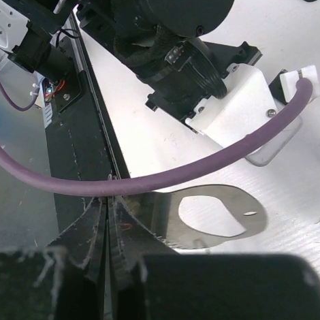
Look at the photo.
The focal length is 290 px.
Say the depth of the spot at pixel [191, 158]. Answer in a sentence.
The distance between the lens and the spot at pixel [191, 158] is 385 millimetres.
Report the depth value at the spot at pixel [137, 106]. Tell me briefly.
The depth of the spot at pixel [137, 106] is 465 millimetres.
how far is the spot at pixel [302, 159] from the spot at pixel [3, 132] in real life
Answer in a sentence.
The segment joining the spot at pixel [3, 132] and the spot at pixel [302, 159] has a length of 634 millimetres.
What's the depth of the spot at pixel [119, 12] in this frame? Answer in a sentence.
The scene depth at the spot at pixel [119, 12] is 190 millimetres.
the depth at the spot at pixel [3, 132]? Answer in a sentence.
The distance between the lens and the spot at pixel [3, 132] is 671 millimetres.
